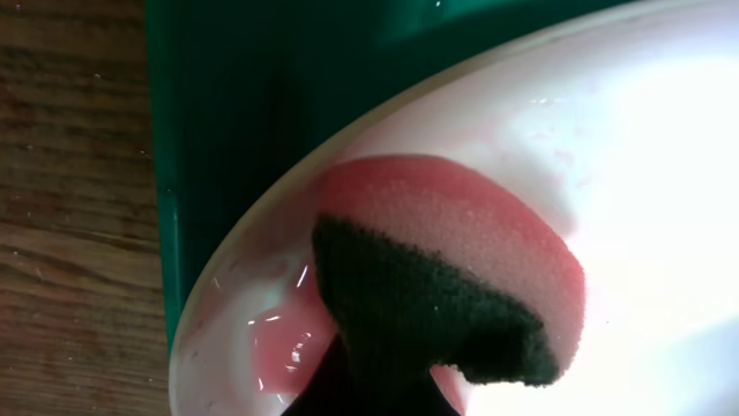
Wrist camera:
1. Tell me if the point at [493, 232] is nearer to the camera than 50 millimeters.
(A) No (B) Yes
A
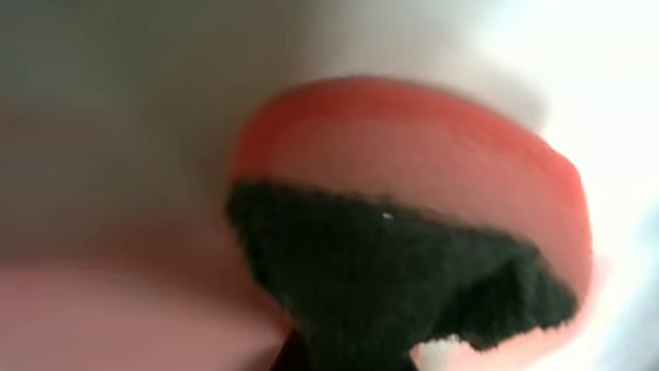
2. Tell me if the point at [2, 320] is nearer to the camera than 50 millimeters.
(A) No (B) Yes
A
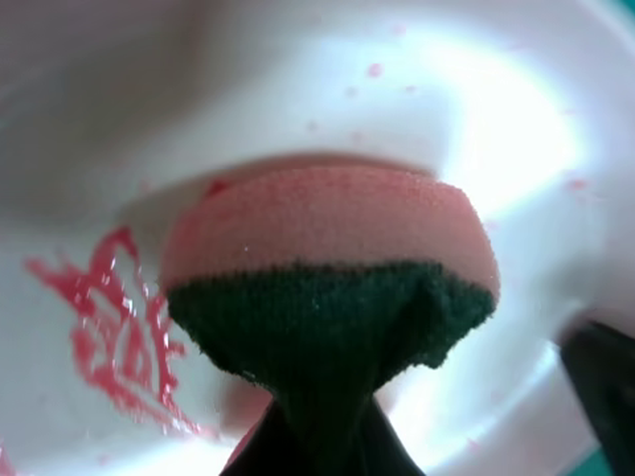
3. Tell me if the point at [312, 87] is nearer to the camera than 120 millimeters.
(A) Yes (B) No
A
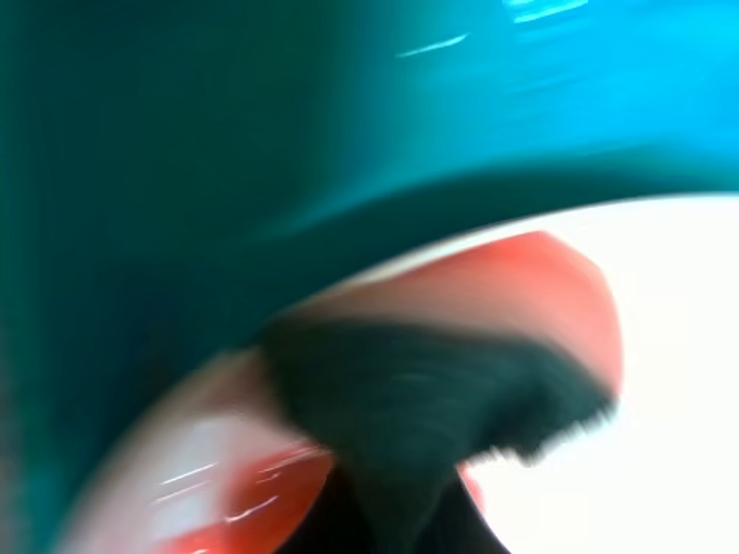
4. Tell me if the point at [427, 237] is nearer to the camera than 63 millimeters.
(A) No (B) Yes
A
